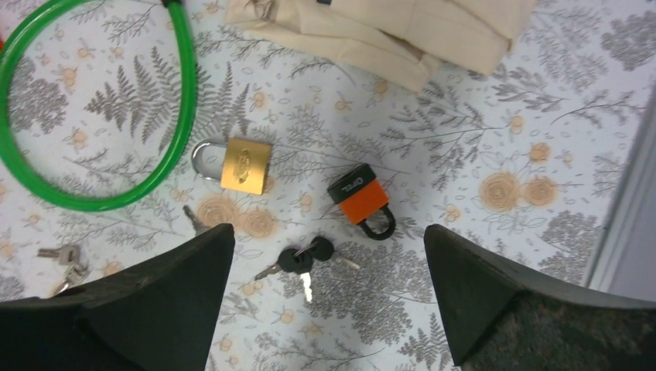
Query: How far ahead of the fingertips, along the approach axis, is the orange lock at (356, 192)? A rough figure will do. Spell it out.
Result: Four inches
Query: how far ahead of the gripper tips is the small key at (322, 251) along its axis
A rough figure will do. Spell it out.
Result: Three inches
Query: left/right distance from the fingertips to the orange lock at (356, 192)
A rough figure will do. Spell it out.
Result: Right by one inch
